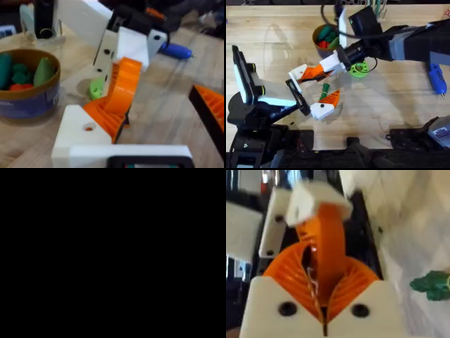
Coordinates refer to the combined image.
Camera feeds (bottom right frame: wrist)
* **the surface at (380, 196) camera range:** 40.8 cm
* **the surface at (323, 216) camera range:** 16.7 cm
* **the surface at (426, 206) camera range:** 31.1 cm
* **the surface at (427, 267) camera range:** 30.6 cm
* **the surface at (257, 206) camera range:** 29.9 cm
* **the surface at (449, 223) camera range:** 27.8 cm
